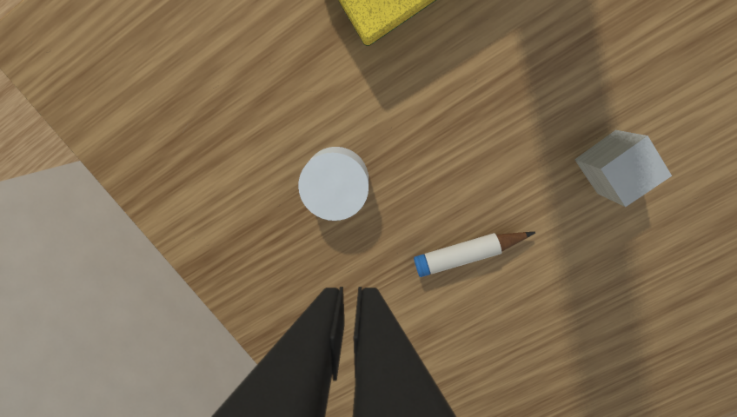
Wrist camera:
(1) Camera distance of the cap at (334, 183) in cm?
Solution: roughly 28.5 cm
(2) Tell me which of the point at (113, 240) and the point at (466, 274) sits nearer to the lens.
Solution: the point at (466, 274)
(3) Which is closest to the camera between the point at (102, 188) and the cube at (623, 167)?
Solution: the cube at (623, 167)
